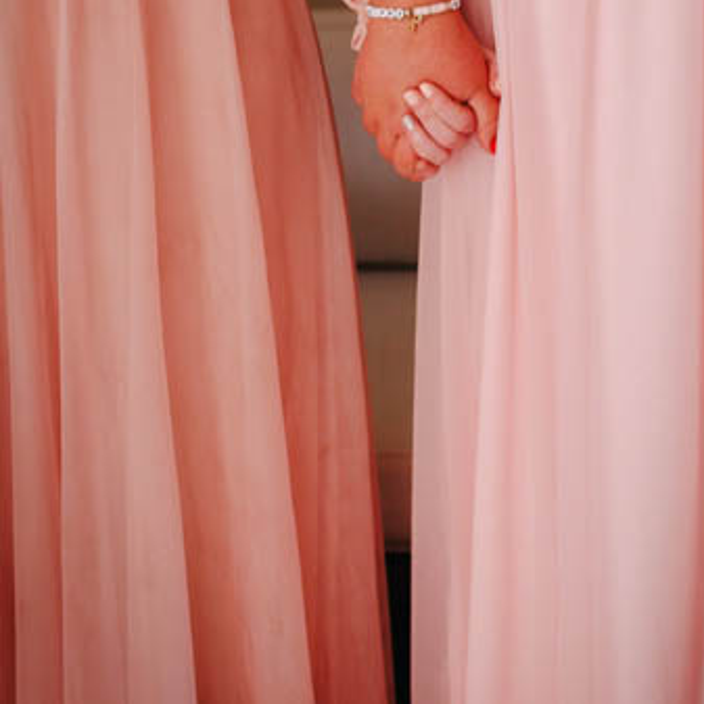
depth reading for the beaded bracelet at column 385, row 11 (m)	1.39
